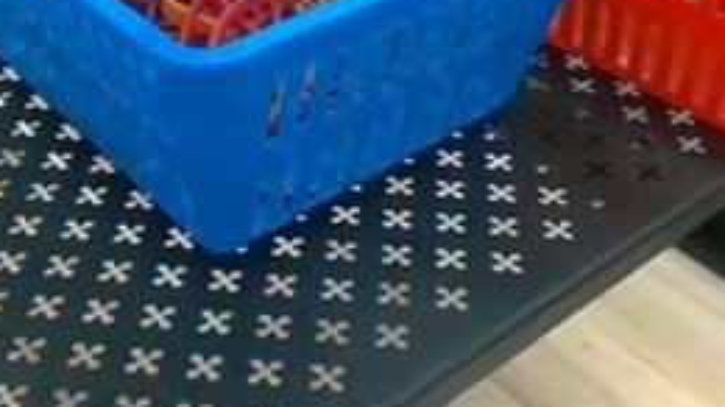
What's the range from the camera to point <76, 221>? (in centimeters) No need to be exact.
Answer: I'd estimate 19 centimeters.
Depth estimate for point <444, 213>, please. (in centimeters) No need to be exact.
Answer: 20 centimeters from the camera.
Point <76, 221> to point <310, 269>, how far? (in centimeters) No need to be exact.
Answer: That's roughly 5 centimeters.
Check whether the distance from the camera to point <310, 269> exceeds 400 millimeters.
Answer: nope
